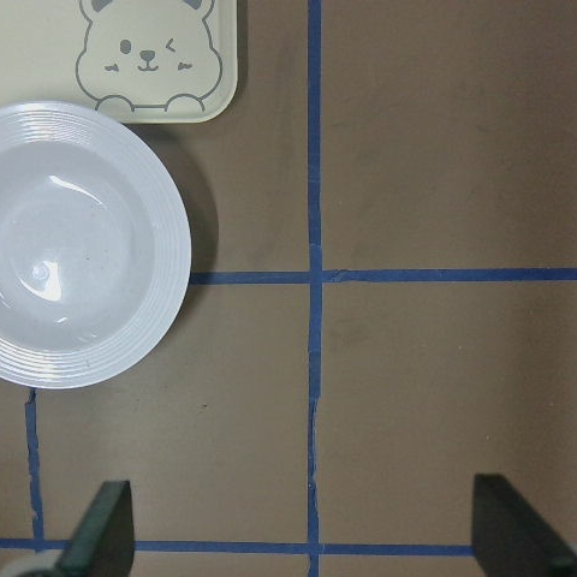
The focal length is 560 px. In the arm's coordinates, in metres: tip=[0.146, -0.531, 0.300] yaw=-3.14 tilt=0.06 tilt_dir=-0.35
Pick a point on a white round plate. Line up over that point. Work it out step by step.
White round plate: pixel (51, 237)
Going straight down, the gripper lands at: (295, 332)
Offset right in the picture ≈ -0.200 m
Offset up in the picture ≈ 0.081 m
Picture right, in the arm's axes = (cos(yaw), sin(yaw)) = (cos(-3.14), sin(-3.14)) = (-1.000, -0.002)
Picture up, in the arm's axes = (-sin(yaw), cos(yaw)) = (0.002, -1.000)
Move = offset right × picture right + offset up × picture up = -0.200 × (-1.000, -0.002) + 0.081 × (0.002, -1.000) = (0.200, -0.081) m
Target = tip + move = (0.146, -0.531) + (0.200, -0.081) = (0.346, -0.612) m
Distance to move = √(0.200² + (-0.081)²) = 0.216 m
Lined up before the move (within 0.02 m)? 0.216 ≥ 0.02, so no
